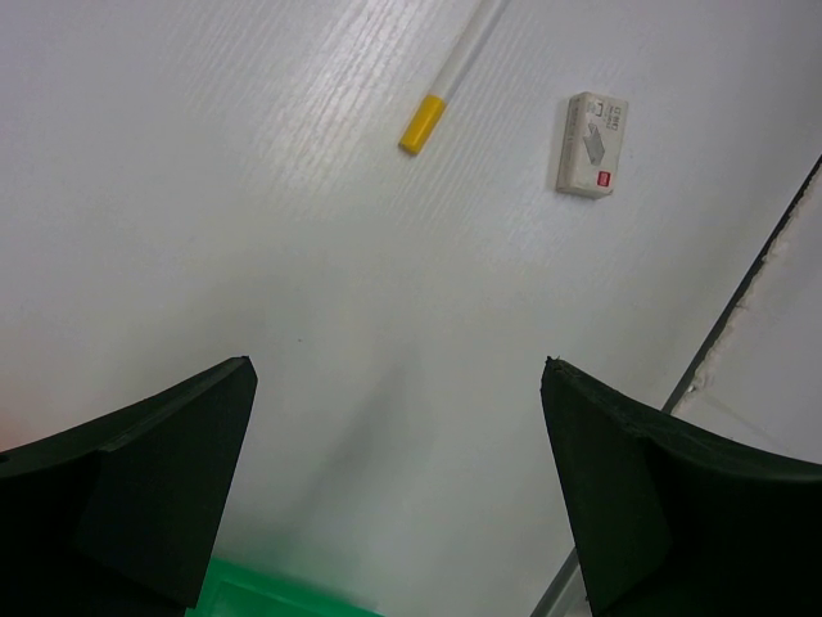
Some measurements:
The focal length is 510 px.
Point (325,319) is 0.0 centimetres above the table.
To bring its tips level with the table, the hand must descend 14.2 centimetres.
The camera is 28.3 centimetres above the table.
